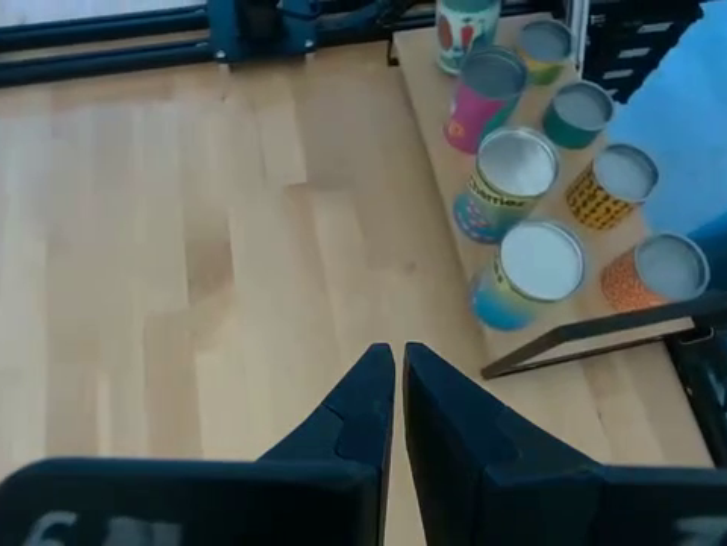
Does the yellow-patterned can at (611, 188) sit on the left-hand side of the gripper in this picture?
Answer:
no
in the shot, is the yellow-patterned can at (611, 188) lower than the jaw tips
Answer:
no
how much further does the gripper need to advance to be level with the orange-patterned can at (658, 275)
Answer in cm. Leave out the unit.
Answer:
29
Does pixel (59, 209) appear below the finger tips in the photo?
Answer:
no
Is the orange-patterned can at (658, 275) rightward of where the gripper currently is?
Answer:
yes
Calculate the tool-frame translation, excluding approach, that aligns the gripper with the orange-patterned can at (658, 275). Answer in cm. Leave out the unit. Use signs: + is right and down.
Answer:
(25, 8)
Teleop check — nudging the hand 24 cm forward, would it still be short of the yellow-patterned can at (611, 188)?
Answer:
yes
